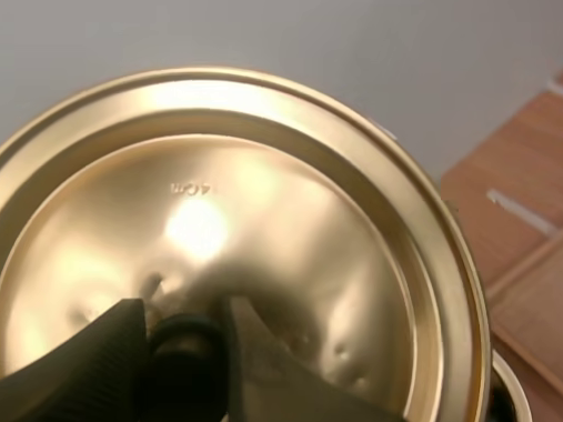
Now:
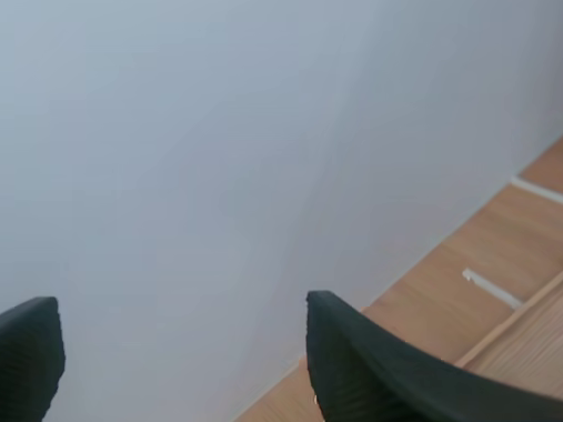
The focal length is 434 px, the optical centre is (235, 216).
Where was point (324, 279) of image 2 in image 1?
hidden
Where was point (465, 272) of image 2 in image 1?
[491, 194]
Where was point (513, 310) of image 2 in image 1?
[546, 236]
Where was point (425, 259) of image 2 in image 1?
[445, 179]
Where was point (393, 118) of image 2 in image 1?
[432, 9]
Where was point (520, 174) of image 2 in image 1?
[558, 78]
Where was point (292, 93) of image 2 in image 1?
out of view
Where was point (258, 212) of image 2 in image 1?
hidden
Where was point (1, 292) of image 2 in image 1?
out of view
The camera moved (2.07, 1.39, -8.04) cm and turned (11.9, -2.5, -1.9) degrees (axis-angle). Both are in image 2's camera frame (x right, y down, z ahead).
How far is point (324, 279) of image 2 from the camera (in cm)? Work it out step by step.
Match in image 1: hidden, so can't triangulate
Depth ≈ 55.7 cm
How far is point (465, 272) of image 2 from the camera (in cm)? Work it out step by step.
Match in image 1: (491, 194)
Lens distortion: small
Without the rotation = (491, 194) rotated by (-11.9, 2.5, 1.9) degrees = (520, 295)
Shift in x = 520 − 465 = 55 px
Pixels from centre = 520 − 235 = 285 px
Depth = (focal length × move right − pixels from centre × move ahead) / shift = (434 × 2.07 − 285 × (-8.04)) / 55 = (898.38 − (-2291.4)) / 55 = 3189.78 / 55 = 58.0 cm
